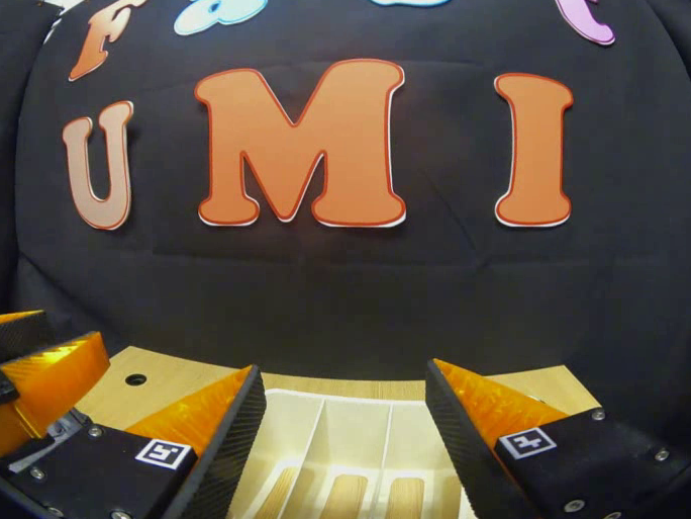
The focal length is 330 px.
- Distance (the white slotted bookshelf rack near 347,433, the wooden table near 169,388) (cm): 44.9
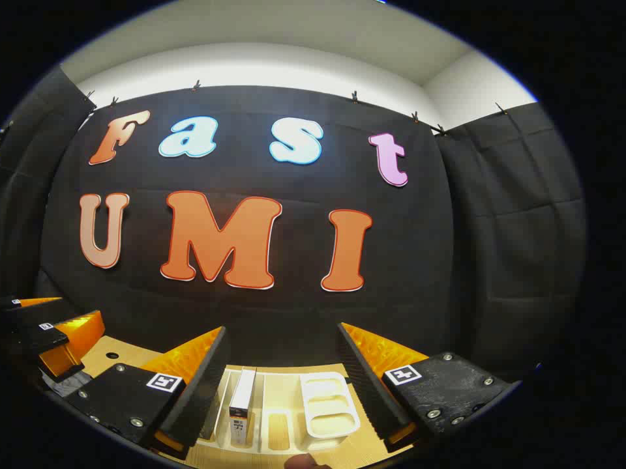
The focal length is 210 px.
- Distance (the surface at 263,337, the surface at 304,144) (cm): 78.6
